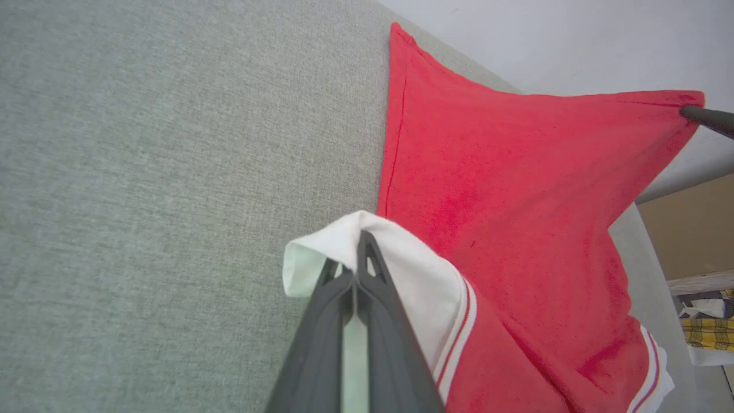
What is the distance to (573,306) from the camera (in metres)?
0.239

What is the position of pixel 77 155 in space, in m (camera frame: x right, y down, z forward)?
(-0.128, -0.019, 0.120)

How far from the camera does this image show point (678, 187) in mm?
835

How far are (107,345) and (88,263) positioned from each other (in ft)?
0.110

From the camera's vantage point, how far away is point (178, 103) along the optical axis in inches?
5.85

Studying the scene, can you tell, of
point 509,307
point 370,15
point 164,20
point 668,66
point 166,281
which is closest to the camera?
point 166,281

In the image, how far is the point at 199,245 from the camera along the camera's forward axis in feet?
0.425

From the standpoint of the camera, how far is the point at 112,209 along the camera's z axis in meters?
0.119

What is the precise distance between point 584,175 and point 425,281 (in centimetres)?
22.5

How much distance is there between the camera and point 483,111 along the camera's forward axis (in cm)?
26.8

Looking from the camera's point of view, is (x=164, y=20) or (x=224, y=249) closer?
(x=224, y=249)

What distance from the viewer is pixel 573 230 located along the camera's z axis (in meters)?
0.268

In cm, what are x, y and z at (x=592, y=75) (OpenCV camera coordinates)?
(45.5, -24.5, 54.8)

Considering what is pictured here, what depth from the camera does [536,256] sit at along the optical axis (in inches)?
9.28

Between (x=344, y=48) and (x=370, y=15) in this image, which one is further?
(x=370, y=15)

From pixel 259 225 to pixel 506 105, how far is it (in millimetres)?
255

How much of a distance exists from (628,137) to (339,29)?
0.274 metres

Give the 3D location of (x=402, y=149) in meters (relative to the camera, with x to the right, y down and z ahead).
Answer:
(0.028, -0.037, 0.213)

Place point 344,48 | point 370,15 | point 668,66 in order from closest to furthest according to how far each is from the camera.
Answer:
point 344,48 < point 370,15 < point 668,66

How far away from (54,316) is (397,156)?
0.193 meters

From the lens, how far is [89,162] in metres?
0.121

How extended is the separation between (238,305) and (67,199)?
0.276 feet
